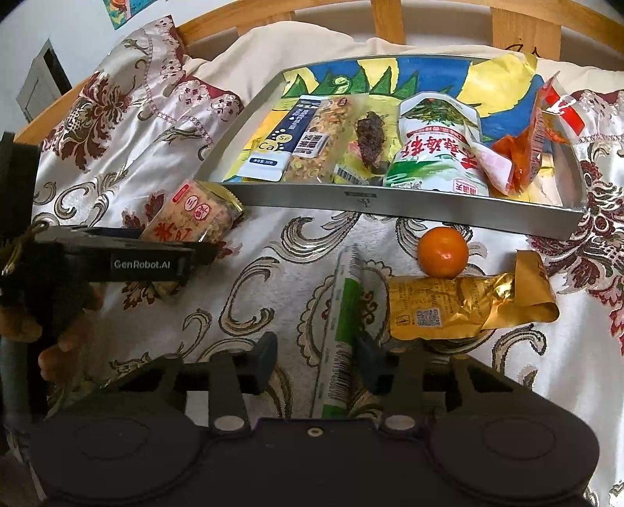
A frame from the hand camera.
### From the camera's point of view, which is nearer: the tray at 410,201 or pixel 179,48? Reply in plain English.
Of the tray at 410,201 and pixel 179,48, the lower depth value goes to the tray at 410,201.

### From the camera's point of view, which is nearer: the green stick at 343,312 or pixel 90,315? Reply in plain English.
Of the green stick at 343,312 and pixel 90,315, the lower depth value goes to the green stick at 343,312.

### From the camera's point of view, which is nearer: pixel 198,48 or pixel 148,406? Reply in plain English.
Of pixel 198,48 and pixel 148,406, the lower depth value goes to pixel 148,406.

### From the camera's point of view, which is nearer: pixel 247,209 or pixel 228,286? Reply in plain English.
Of pixel 247,209 and pixel 228,286, the lower depth value goes to pixel 228,286.

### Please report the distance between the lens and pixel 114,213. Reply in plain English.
The range from the camera to pixel 114,213 is 26.6 centimeters.

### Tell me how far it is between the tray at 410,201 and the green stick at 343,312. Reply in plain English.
The segment joining the tray at 410,201 and the green stick at 343,312 has a length of 9.6 centimeters.

